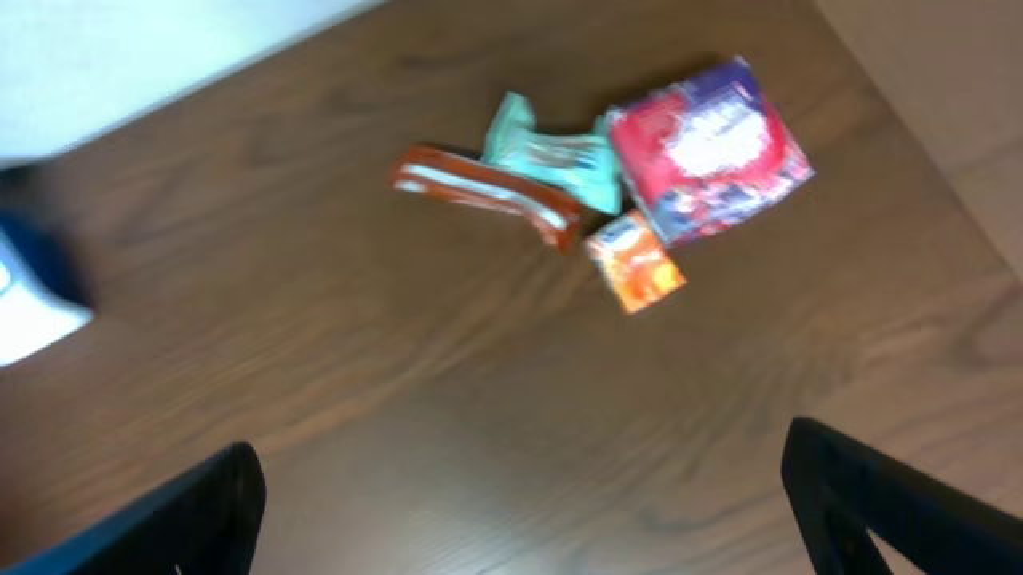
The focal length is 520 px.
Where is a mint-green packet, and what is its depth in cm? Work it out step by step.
Pixel: (566, 160)
Edge pixels: (494, 120), (615, 170)
Apparent size = √((615 − 494)² + (170 − 120)²) = 131 px
Real size ≈ 11.2 cm
Depth = focal length × real size / apparent size = 520 × 11.2 / 131 = 44.5 cm
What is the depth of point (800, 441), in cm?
8.9
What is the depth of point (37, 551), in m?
0.423
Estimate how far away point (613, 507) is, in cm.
42.5
